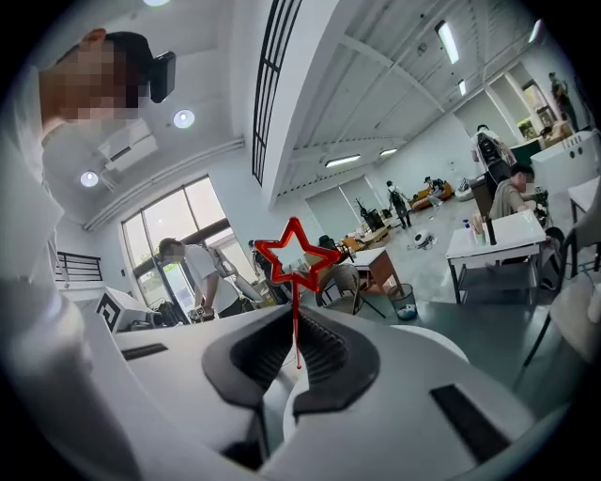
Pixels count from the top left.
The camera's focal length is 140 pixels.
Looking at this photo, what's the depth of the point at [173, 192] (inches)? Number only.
141.4
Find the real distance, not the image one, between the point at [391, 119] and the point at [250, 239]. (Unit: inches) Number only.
195.5
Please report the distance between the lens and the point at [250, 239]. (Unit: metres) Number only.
3.972
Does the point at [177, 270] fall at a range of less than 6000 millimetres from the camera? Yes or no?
Yes.
